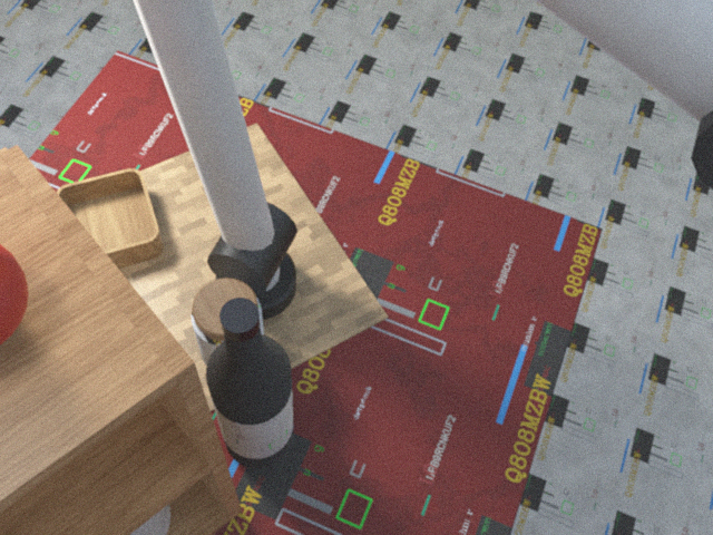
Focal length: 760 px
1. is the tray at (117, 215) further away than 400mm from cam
Yep
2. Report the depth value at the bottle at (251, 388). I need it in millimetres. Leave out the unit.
648
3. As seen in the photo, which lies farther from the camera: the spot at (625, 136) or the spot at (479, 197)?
spot at (625, 136)
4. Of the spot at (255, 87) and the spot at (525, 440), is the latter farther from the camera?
Nope
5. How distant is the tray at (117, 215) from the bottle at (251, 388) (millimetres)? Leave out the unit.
419
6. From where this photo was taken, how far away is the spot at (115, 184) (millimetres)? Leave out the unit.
969
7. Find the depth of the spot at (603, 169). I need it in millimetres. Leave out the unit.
2130
